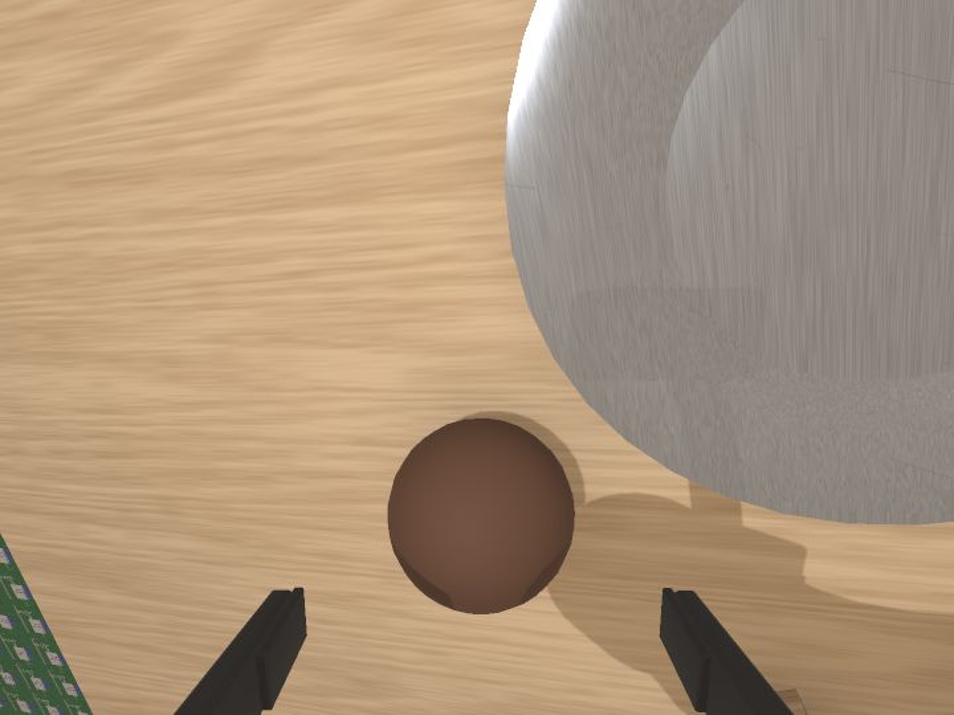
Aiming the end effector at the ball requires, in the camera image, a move up.
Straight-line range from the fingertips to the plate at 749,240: 0.136 m.
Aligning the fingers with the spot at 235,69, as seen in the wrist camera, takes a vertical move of 0.155 m up.
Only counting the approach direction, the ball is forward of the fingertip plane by 0.025 m.
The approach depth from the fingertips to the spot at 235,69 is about 0.080 m.
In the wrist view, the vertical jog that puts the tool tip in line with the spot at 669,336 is 0.062 m up.
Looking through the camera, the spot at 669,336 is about 0.168 m away.
